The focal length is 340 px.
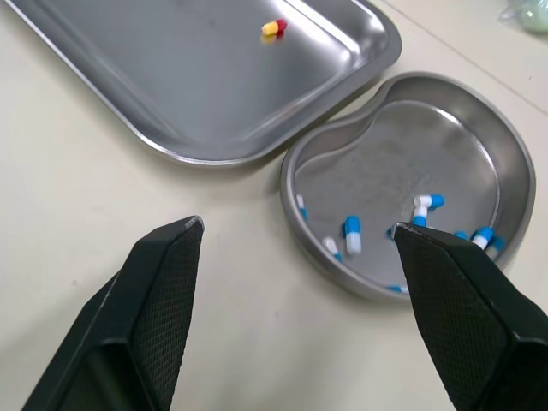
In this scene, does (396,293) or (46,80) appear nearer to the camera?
(396,293)

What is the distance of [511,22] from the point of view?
344mm

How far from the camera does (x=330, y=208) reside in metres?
0.179

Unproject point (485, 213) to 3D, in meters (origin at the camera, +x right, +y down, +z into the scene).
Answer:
(0.132, 0.003, 0.205)

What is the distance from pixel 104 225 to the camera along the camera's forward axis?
5.98 inches

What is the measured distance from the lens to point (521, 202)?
19.6cm

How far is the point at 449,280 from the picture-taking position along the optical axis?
7.2cm

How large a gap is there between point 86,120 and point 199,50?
3.65 inches

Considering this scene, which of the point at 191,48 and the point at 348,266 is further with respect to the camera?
the point at 191,48

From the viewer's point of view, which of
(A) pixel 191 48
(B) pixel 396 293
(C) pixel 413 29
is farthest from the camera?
(C) pixel 413 29

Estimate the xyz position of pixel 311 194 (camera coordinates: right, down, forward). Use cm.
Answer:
(2.0, -0.7, 17.8)

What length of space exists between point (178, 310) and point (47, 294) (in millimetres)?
90

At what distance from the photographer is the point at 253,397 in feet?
0.428

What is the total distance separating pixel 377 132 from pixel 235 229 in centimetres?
11.5

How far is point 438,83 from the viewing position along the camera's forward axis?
0.754 ft

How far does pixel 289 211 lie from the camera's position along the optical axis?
15.4 centimetres

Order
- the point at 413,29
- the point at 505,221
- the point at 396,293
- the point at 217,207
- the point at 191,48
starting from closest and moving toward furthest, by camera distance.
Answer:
the point at 396,293, the point at 217,207, the point at 505,221, the point at 191,48, the point at 413,29

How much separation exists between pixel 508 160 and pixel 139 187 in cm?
23.0

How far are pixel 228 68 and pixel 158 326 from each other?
0.198m

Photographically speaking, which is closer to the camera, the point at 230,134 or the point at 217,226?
the point at 217,226

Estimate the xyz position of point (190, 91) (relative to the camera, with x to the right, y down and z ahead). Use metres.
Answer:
(-0.051, -0.073, 0.205)

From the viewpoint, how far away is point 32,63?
185mm

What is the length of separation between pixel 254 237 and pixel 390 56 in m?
0.168
